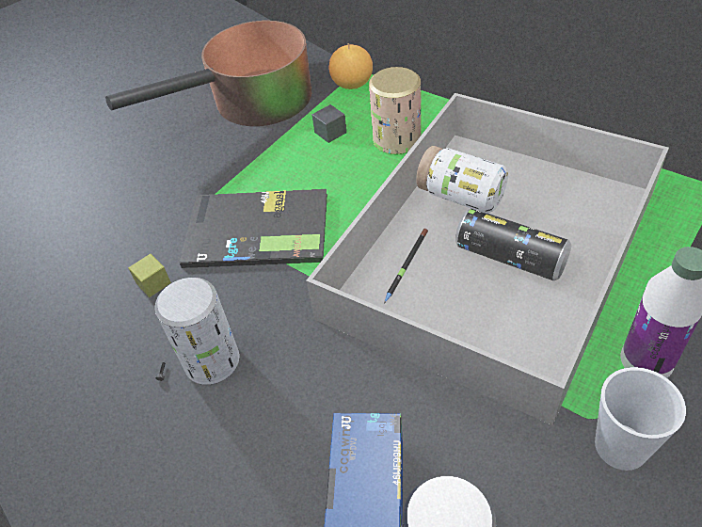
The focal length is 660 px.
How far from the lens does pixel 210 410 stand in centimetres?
74.5

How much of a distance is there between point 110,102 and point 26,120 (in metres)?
0.30

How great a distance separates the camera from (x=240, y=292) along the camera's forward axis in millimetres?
855

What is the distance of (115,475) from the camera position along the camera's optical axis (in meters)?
0.70

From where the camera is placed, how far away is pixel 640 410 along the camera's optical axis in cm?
66.3

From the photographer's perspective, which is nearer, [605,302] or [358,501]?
[358,501]

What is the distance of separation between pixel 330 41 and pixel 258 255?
176.1 cm

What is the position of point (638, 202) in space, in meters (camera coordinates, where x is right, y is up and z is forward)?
(0.387, 0.082, 0.895)

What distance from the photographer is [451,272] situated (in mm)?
843

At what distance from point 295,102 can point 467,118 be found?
11.17 inches

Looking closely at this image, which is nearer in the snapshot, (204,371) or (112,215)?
(204,371)

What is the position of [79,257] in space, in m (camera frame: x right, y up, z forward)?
(-0.379, 0.009, 0.922)

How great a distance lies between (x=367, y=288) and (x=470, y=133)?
1.066 feet

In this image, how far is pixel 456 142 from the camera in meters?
1.01

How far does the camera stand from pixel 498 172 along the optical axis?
805 millimetres

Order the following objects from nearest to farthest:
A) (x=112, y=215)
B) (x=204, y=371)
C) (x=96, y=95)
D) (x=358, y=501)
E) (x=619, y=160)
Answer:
(x=358, y=501) < (x=204, y=371) < (x=619, y=160) < (x=112, y=215) < (x=96, y=95)

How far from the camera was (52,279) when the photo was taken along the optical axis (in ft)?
2.95
